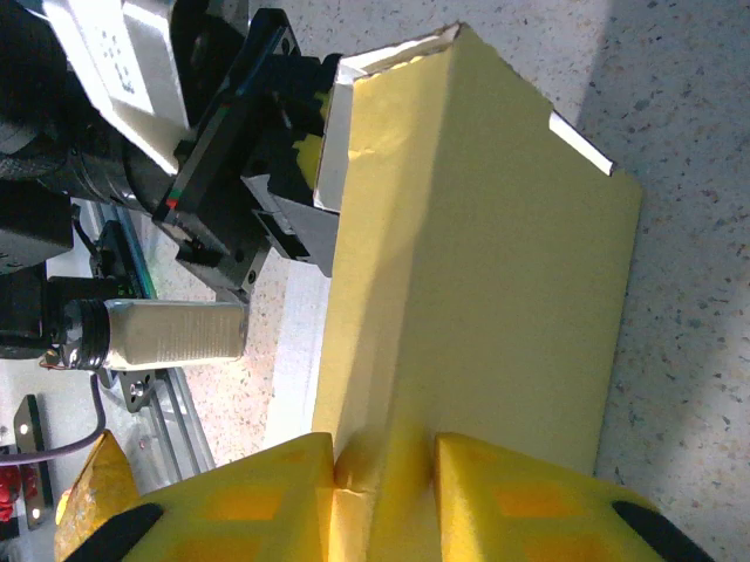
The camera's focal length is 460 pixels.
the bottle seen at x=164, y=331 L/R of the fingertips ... left
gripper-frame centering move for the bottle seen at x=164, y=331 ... left 135 mm and down 81 mm
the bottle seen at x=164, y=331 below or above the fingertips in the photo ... above
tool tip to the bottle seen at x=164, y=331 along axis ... 176 mm
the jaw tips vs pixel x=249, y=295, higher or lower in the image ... lower
